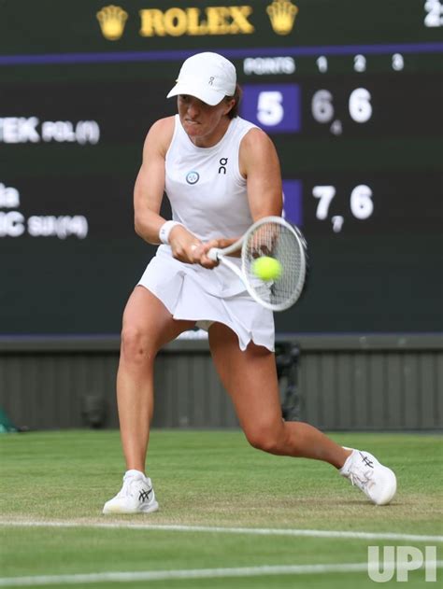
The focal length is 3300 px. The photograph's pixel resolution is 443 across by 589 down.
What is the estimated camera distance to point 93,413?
2502 cm

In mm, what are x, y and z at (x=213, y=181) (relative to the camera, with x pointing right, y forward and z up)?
(-32, 13203, 453)

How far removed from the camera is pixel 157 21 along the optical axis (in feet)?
79.9

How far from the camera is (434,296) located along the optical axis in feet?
77.8

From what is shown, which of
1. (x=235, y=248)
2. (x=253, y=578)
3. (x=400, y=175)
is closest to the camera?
(x=253, y=578)

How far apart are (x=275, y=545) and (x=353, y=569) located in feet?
3.23

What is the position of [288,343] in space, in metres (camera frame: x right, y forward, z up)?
(0.49, 24.06, -0.35)

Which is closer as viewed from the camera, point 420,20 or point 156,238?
point 156,238

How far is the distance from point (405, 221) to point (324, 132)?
91cm

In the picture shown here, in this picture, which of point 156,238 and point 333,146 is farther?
point 333,146

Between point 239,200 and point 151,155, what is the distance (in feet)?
1.43

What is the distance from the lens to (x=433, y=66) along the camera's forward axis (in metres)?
23.6

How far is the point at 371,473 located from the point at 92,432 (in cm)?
1168

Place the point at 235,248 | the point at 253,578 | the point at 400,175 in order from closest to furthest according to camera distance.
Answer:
the point at 253,578 → the point at 235,248 → the point at 400,175

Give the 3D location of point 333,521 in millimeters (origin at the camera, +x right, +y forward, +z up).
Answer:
(405, 11977, -824)

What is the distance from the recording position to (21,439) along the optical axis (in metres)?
23.7

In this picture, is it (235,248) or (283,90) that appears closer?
(235,248)

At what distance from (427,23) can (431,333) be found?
2.24 metres

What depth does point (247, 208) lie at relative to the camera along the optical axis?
1334cm

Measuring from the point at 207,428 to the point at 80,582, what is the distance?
15809 millimetres

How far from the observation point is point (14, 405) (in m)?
25.4

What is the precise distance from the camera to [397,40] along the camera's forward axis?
2370cm

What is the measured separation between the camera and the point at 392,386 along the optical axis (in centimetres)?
2437
